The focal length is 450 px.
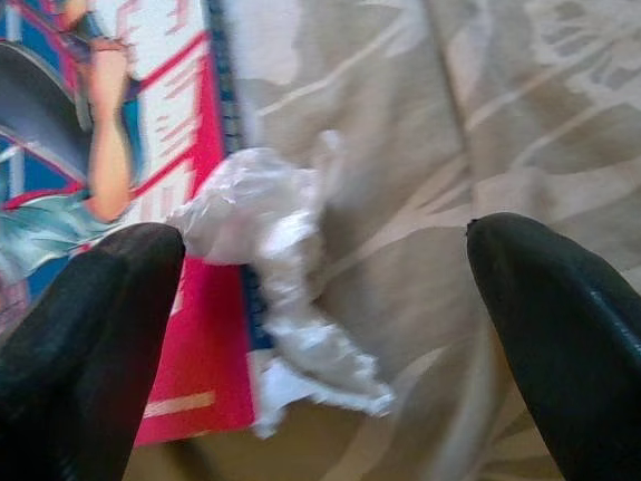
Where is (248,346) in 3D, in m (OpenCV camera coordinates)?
(-0.017, 0.024, 0.103)

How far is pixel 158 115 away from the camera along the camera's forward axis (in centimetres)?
13.4

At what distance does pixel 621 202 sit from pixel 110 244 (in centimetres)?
11.2

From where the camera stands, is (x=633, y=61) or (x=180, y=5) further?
(x=180, y=5)

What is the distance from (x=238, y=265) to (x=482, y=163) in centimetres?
6.6

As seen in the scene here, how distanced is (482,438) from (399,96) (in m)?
0.09

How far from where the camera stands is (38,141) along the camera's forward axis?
0.14 metres

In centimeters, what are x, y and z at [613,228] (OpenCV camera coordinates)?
(6.9, -0.3, 10.5)

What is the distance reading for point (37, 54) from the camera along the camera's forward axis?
5.88 inches

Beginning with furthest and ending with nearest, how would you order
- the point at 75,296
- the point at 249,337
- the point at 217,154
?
1. the point at 217,154
2. the point at 249,337
3. the point at 75,296

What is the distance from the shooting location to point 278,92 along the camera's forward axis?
0.13 metres

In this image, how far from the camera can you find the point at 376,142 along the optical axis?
119mm

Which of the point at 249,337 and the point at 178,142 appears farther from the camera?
the point at 178,142

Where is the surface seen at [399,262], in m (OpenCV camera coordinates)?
(0.020, 0.006, 0.112)

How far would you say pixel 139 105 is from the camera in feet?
0.45

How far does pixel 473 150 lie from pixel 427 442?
0.07m

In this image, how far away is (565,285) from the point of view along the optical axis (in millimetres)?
67

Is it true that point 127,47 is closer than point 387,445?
No

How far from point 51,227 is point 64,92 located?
44 millimetres

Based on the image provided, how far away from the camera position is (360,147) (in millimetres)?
120

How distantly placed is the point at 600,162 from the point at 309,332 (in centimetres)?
8.1

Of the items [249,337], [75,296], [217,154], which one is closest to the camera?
[75,296]

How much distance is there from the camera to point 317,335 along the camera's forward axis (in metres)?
0.10
